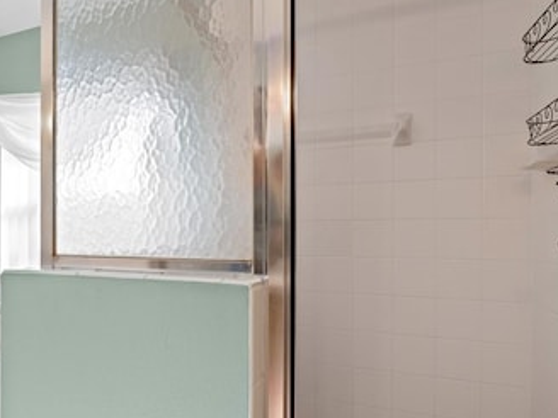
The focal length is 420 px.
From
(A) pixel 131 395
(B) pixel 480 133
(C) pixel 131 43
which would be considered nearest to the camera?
(A) pixel 131 395

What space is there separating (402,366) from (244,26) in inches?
55.2

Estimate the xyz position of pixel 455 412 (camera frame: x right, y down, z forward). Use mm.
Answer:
(625, 745, 1552)

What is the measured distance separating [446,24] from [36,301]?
1.64 metres

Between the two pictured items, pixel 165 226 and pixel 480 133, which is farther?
pixel 480 133

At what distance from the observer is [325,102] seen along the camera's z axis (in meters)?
1.79

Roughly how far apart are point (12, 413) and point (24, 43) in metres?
2.31

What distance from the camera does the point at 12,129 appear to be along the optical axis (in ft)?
7.21

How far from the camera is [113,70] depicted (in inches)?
29.1

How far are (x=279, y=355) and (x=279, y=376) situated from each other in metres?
0.03

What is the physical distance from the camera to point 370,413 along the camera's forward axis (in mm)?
1642

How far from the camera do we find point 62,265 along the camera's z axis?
74cm

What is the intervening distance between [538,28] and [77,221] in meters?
1.51

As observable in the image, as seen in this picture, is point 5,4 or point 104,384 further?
point 5,4

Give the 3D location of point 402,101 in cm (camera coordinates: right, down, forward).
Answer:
(45, -40, 169)

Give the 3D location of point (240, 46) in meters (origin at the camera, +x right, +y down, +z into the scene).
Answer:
(-0.06, -0.25, 0.66)

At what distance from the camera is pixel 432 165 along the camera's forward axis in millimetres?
1636

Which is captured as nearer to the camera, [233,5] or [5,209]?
[233,5]

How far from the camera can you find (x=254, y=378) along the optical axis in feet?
1.84

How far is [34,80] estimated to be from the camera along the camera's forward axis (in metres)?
2.28

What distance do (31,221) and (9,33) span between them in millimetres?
1084

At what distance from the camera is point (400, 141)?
1.65 meters

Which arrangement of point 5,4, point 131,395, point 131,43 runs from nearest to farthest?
point 131,395 → point 131,43 → point 5,4
